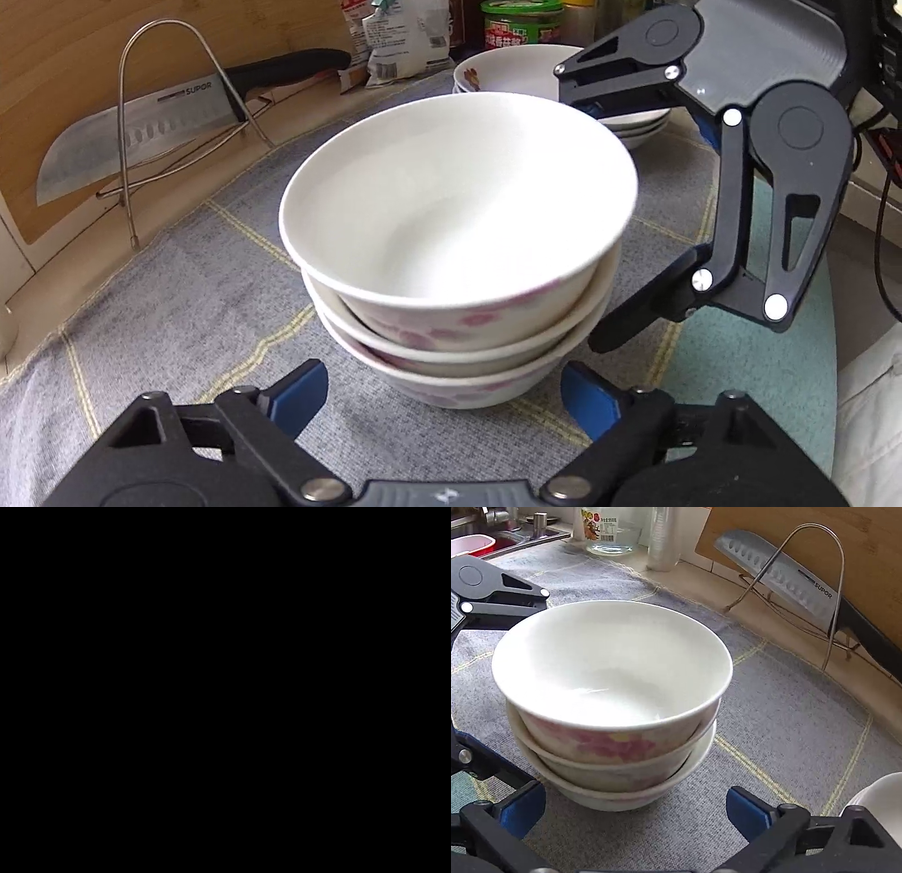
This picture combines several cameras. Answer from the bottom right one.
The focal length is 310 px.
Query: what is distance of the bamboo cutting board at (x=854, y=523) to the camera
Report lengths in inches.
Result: 10.4 in
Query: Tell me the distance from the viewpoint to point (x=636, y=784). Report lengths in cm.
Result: 12.7 cm
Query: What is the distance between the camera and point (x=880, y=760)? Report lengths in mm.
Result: 242 mm
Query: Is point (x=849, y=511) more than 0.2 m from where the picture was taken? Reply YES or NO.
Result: YES
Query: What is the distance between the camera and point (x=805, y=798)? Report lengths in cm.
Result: 20.2 cm
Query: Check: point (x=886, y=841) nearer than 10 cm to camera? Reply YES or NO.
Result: YES
